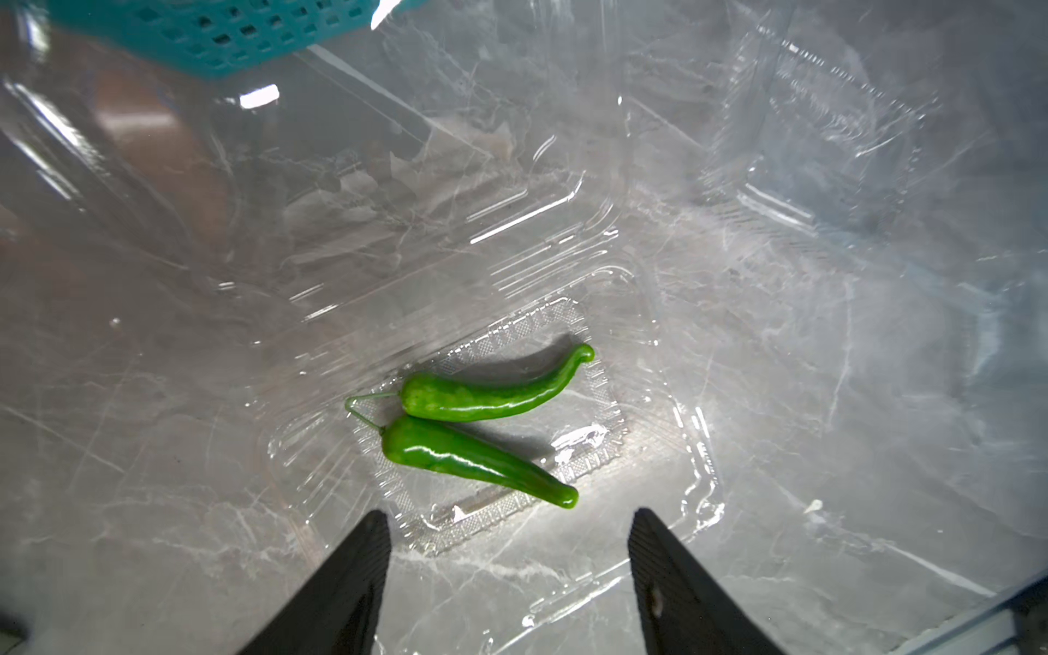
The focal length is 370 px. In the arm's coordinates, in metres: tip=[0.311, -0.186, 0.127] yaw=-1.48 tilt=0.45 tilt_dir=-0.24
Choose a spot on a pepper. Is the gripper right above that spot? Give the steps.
Pepper: pixel (423, 444)
Going straight down, the gripper lands at: (485, 421)
Offset right in the image ≈ -0.031 m
Offset up in the image ≈ -0.009 m
Image right, in the arm's axes = (cos(yaw), sin(yaw)) = (cos(-1.48), sin(-1.48)) = (0.091, -0.996)
Image up, in the arm's axes = (-sin(yaw), cos(yaw)) = (0.996, 0.091)
Move = offset right · image right + offset up · image up = -0.031 · (0.091, -0.996) + (-0.009) · (0.996, 0.091) = (-0.012, 0.030) m
Target = tip + move = (0.311, -0.186) + (-0.012, 0.030) = (0.299, -0.156) m
Distance to move = √((-0.012)² + 0.030²) = 0.032 m
Lined up (within 0.02 m)? 0.032 ≥ 0.02, so no
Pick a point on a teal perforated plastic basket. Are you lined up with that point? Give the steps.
Teal perforated plastic basket: pixel (205, 37)
Going straight down, the gripper lands at: (485, 421)
Offset right in the image ≈ -0.110 m
Offset up in the image ≈ 0.154 m
Image right, in the arm's axes = (cos(yaw), sin(yaw)) = (cos(-1.48), sin(-1.48)) = (0.091, -0.996)
Image up, in the arm's axes = (-sin(yaw), cos(yaw)) = (0.996, 0.091)
Move = offset right · image right + offset up · image up = -0.110 · (0.091, -0.996) + 0.154 · (0.996, 0.091) = (0.143, 0.124) m
Target = tip + move = (0.311, -0.186) + (0.143, 0.124) = (0.454, -0.062) m
Distance to move = √(0.143² + 0.124²) = 0.189 m
Lined up (within 0.02 m)? 0.189 ≥ 0.02, so no
